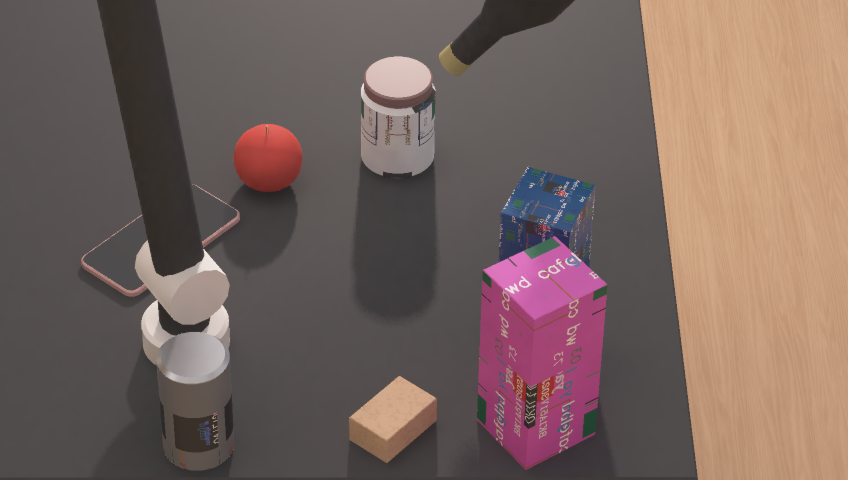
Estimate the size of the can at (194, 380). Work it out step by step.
Physical size ≈ 13.3 cm
Endpoints: (191, 332), (200, 470)
Size in the image = sqrt((200 - 191)^2 + (470 - 332)^2) = 138 px
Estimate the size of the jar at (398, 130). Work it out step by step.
Physical size ≈ 12.4 cm
Endpoints: (398, 57), (398, 177)
Size in the image = 177 - 57 = 120 px
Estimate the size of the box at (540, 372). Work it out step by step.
Physical size ≈ 21.5 cm
Endpoints: (537, 463), (546, 240)
Size in the image = sqrt((546 - 537)^2 + (463 - 240)^2) = 223 px
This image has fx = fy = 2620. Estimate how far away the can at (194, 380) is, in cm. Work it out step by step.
Depth = focal length * physical size / size in the image = 2620 * 13.3 / 138 = 252.5 cm
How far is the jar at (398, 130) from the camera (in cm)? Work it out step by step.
Depth = focal length * physical size / size in the image = 2620 * 12.4 / 120 = 270.7 cm
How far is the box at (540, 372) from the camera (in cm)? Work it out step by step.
Depth = focal length * physical size / size in the image = 2620 * 21.5 / 223 = 252.6 cm
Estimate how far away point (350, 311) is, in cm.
258.0
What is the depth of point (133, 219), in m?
2.676
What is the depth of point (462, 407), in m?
2.485
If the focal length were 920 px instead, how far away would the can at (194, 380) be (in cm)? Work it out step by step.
Depth = focal length * physical size / size in the image = 920 * 13.3 / 138 = 88.7 cm
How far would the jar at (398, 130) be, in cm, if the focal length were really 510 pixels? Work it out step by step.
Depth = focal length * physical size / size in the image = 510 * 12.4 / 120 = 52.7 cm
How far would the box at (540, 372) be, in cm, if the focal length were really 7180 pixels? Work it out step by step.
Depth = focal length * physical size / size in the image = 7180 * 21.5 / 223 = 692.2 cm
